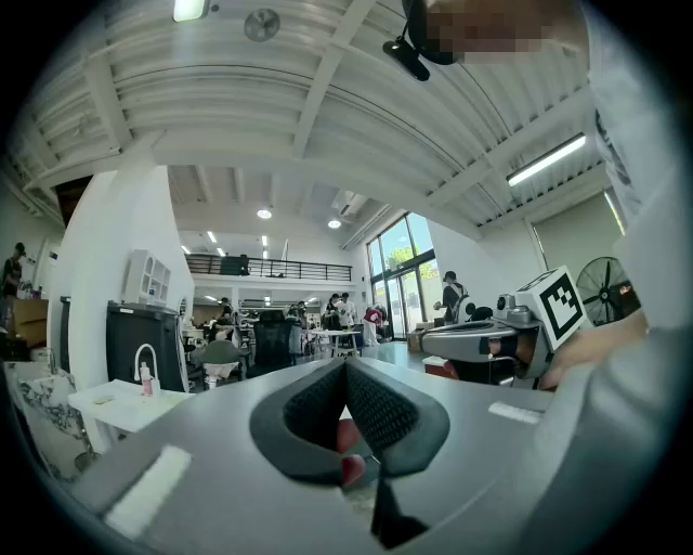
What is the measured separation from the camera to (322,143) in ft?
4.193

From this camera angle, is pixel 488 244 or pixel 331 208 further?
pixel 331 208

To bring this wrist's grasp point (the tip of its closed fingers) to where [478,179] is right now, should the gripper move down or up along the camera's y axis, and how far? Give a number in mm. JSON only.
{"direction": "up", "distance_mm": 1220}

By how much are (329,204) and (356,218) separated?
1.282m

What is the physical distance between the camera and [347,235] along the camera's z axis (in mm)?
7671

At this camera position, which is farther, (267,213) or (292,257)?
(292,257)

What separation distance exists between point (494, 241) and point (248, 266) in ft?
25.058

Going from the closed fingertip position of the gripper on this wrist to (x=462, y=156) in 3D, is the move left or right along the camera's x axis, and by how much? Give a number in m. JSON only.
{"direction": "right", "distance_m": 1.306}

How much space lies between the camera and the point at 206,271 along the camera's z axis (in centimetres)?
500.7

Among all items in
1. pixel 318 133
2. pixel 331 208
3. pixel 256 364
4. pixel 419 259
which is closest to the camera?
pixel 318 133

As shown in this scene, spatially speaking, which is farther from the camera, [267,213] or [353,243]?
[353,243]

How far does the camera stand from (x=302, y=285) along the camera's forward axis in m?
6.497

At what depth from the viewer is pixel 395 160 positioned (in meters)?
1.522

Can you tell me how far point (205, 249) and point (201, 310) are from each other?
2.500 metres

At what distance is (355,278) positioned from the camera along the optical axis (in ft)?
23.794

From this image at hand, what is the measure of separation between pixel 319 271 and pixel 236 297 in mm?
3492

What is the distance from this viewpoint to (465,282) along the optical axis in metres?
3.234

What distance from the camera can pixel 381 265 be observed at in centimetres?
637.9

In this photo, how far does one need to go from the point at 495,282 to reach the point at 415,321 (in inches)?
105.21

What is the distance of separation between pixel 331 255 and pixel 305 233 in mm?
1512

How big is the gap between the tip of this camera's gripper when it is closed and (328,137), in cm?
174.6

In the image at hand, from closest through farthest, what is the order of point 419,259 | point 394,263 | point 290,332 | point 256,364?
point 256,364
point 290,332
point 419,259
point 394,263

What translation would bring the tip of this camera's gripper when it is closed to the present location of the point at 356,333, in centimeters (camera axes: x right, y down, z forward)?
(17.6, 94.8, 270.0)

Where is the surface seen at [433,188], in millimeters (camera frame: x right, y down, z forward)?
(1190, -1217, 1911)

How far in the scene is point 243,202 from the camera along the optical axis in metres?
5.741

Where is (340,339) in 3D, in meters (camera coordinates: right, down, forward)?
(-0.112, 1.203, 3.007)

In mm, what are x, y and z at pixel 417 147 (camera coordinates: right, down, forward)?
(732, -1334, 1345)
